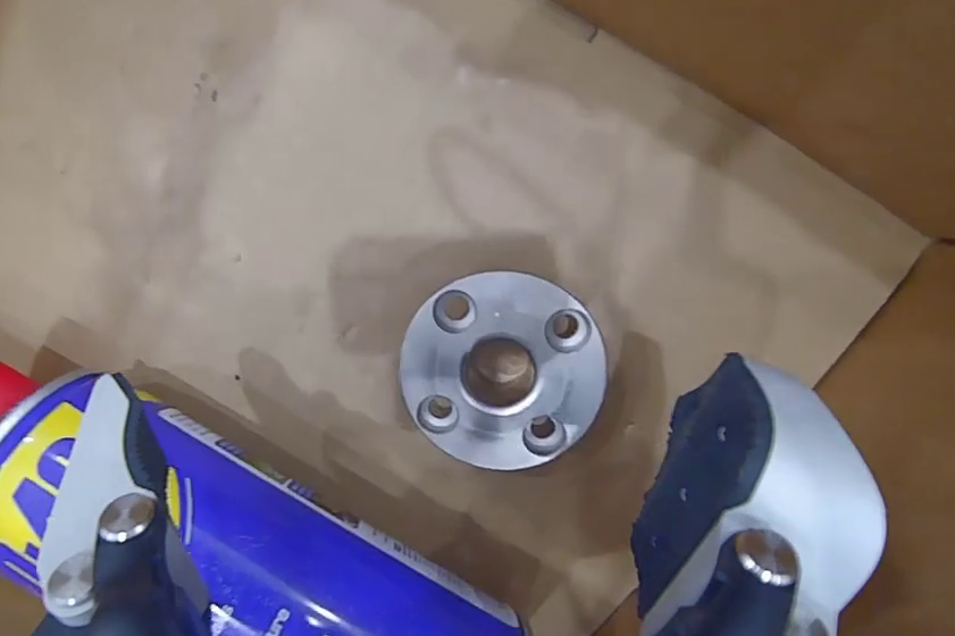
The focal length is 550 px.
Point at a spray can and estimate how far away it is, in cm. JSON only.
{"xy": [317, 596], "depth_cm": 14.0}
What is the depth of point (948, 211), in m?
0.122
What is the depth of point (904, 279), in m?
0.146
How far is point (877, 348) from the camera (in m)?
0.143
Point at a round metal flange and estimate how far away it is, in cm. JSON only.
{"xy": [504, 356], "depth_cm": 14.9}
